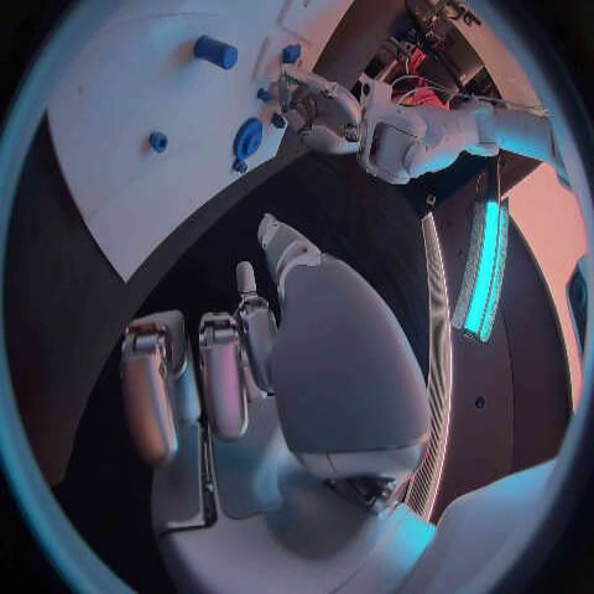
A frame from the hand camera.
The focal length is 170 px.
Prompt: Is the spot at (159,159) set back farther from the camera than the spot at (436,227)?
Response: no

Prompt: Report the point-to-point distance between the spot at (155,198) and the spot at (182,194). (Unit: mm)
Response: 48

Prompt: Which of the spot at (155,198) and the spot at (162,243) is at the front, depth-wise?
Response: spot at (155,198)

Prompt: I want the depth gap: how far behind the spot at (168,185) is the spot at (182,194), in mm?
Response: 34

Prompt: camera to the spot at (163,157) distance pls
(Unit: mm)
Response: 116

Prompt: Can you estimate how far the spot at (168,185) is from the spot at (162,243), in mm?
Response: 98

